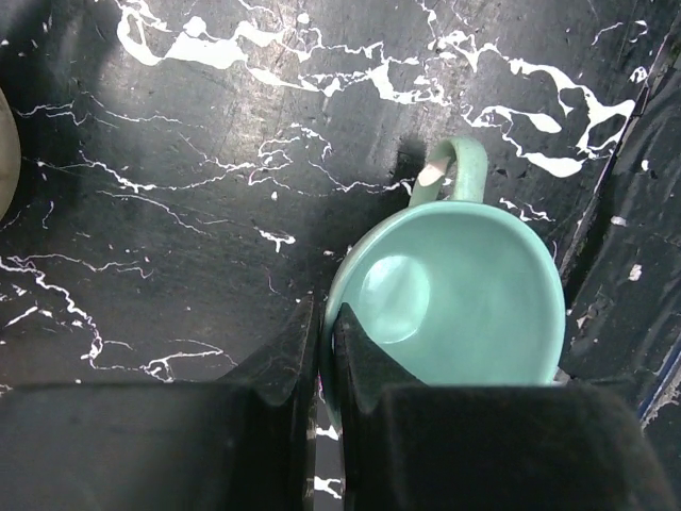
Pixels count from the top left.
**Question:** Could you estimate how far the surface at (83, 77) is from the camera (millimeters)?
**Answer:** 169 millimeters

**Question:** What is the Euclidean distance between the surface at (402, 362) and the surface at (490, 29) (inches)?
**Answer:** 5.7 inches

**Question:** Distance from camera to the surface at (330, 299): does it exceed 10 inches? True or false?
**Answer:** False

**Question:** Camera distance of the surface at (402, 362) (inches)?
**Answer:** 7.3 inches

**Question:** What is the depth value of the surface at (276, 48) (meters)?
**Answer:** 0.168 meters

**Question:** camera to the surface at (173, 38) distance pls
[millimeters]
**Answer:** 166 millimeters

